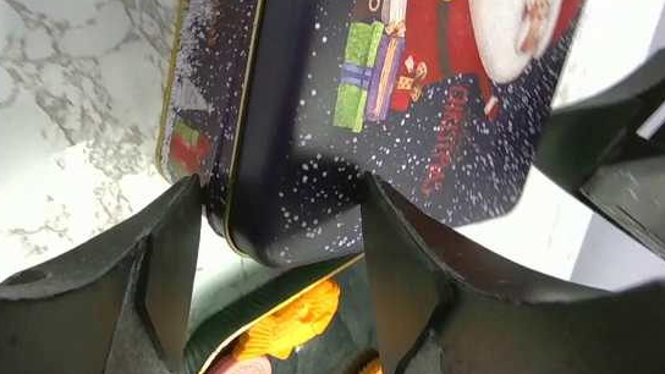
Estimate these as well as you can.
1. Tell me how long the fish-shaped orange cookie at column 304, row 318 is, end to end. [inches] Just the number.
2.3
